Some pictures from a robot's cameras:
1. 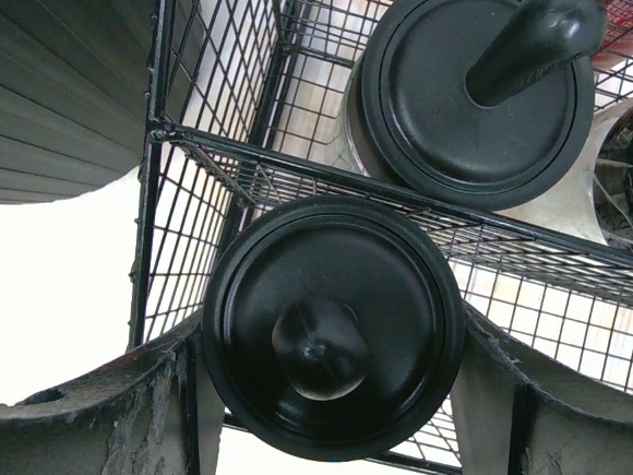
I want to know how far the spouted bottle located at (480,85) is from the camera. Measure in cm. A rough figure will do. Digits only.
10

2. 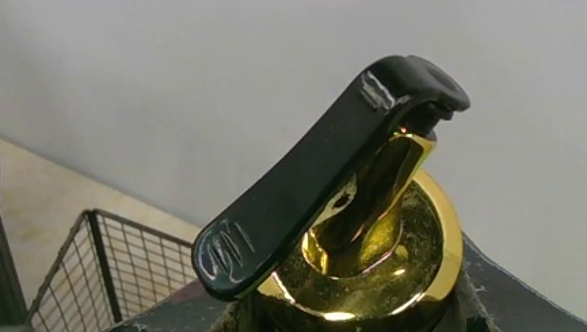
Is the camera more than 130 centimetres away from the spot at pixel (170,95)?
no

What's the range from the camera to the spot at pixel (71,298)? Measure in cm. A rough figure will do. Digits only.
60

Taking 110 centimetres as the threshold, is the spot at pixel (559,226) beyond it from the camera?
no

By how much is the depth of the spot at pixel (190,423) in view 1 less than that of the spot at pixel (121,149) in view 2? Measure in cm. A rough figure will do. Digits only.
56

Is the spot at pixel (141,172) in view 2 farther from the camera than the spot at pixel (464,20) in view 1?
yes

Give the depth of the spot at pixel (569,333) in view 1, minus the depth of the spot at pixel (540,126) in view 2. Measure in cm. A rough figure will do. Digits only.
-14

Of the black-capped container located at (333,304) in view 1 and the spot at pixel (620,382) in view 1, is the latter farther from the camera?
yes

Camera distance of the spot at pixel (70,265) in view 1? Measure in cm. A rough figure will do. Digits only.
26

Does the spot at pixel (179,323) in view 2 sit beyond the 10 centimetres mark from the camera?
no

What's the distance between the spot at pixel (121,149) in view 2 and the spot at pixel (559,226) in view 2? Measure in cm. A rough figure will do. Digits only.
45

